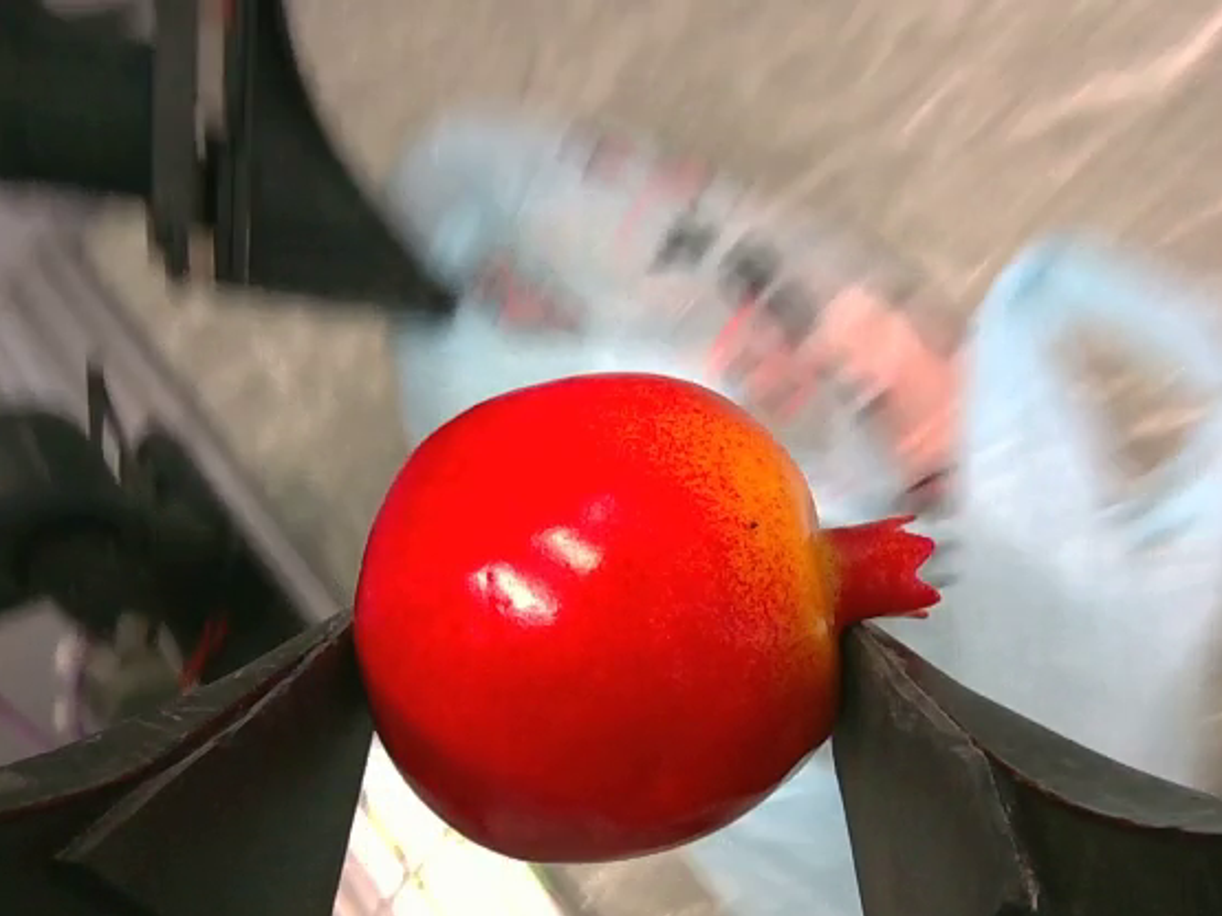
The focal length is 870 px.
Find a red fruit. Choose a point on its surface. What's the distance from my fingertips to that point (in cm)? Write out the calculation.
Where the fingertips would meet: pixel (600, 631), depth ~ 14.9 cm
Red fruit: pixel (604, 606), depth ~ 11.1 cm
Forward = object depth - fingertip depth = 11.1 - 14.9 = -3.8 cm
Right of the fingertips ~ 0.2 cm
Down from the fingertips ~ -0.8 cm
Distance = sqrt(forward**2 + right**2 + down**2) = sqrt((-3.8)**2 + 0.2**2 + (-0.8)**2) = 3.9 cm
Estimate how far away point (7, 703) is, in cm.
50.6
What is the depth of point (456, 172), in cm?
31.5
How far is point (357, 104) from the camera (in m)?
0.524
